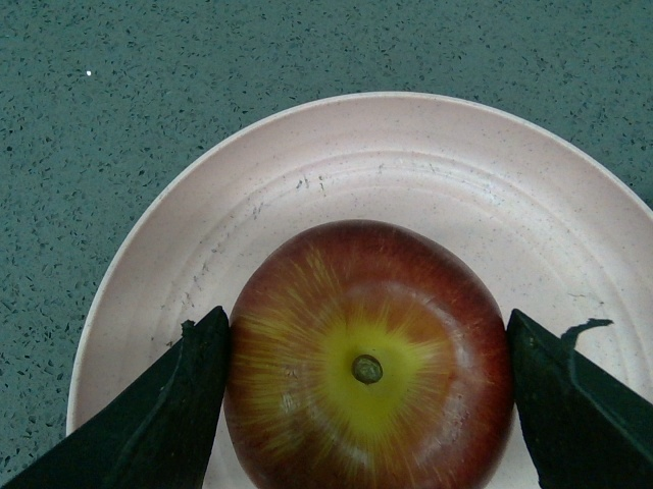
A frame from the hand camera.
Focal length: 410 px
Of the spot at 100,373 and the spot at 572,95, the spot at 572,95 is lower.
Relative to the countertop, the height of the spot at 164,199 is 1 inch.
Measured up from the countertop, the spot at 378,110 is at 1 inch.
